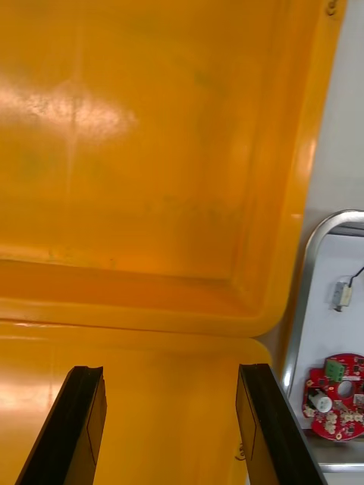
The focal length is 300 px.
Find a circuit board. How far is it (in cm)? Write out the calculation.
Location: (344, 380)
Opposite edges: (333, 355), (333, 439)
Apparent span = 439 − 355 = 84 px
Actual span ≈ 8.9 cm
Distance = focal length × actual span / apparent span = 300 × 8.9 / 84 = 31.8 cm
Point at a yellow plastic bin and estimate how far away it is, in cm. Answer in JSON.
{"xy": [186, 165], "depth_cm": 25.1}
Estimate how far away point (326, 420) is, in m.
0.301
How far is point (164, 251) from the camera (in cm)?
26.3
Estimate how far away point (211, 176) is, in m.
0.255
